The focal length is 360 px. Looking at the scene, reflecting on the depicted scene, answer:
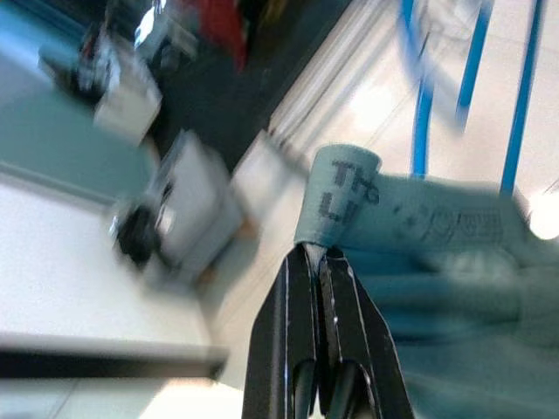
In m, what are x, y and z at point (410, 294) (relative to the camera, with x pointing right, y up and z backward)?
(0.045, -0.031, -0.125)

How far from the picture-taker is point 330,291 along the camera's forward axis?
0.264 feet

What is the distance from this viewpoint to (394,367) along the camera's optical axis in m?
0.068

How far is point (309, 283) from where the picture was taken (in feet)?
0.278

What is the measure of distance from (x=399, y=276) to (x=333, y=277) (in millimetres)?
52

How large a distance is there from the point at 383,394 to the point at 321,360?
14 millimetres

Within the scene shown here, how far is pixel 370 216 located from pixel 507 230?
0.077 m

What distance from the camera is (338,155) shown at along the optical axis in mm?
115

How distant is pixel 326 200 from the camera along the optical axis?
106 mm

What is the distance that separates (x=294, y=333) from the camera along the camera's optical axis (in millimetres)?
73

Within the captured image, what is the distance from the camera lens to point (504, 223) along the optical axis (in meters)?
0.149

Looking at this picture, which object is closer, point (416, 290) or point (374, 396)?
point (374, 396)

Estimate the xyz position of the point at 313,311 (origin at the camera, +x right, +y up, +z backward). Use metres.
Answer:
(0.007, -0.023, -0.078)

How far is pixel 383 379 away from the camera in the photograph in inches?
2.56

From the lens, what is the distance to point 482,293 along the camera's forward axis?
0.134m

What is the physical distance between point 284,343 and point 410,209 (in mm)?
71

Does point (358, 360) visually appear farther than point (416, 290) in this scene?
No

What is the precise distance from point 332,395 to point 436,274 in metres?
0.079

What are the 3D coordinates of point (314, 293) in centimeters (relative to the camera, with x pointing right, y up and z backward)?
(0.8, -2.0, -8.3)

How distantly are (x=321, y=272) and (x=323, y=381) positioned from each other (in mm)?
25
